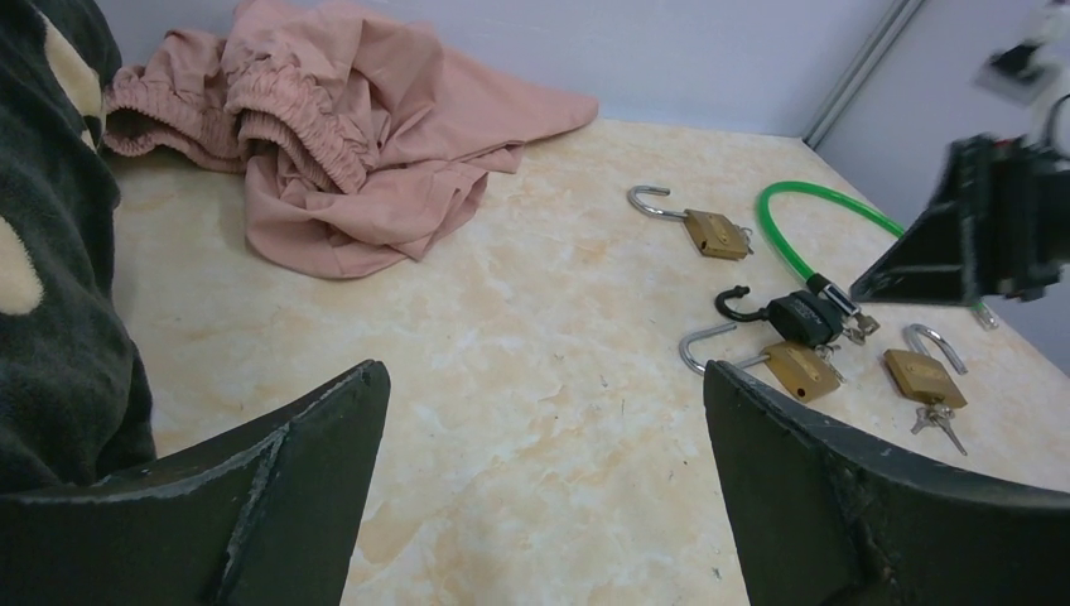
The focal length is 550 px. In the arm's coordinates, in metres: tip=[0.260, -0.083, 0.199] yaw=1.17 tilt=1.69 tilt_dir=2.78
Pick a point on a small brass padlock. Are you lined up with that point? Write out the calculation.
Small brass padlock: at (796, 365)
Where the gripper would land, going straight down: (442, 604)
Offset right in the picture ≈ 0.272 m
Offset up in the picture ≈ 0.209 m
Picture right, in the arm's axes = (cos(yaw), sin(yaw)) = (cos(1.17), sin(1.17)) = (0.390, 0.921)
Picture up, in the arm's axes = (-sin(yaw), cos(yaw)) = (-0.921, 0.390)
Move = offset right × picture right + offset up × picture up = 0.272 × (0.390, 0.921) + 0.209 × (-0.921, 0.390) = (-0.086, 0.332) m
New position = tip + move = (0.260, -0.083) + (-0.086, 0.332) = (0.174, 0.249) m
Distance to move = √((-0.086)² + 0.332²) = 0.343 m
Lined up (within 0.02 m)? 0.343 ≥ 0.02, so no
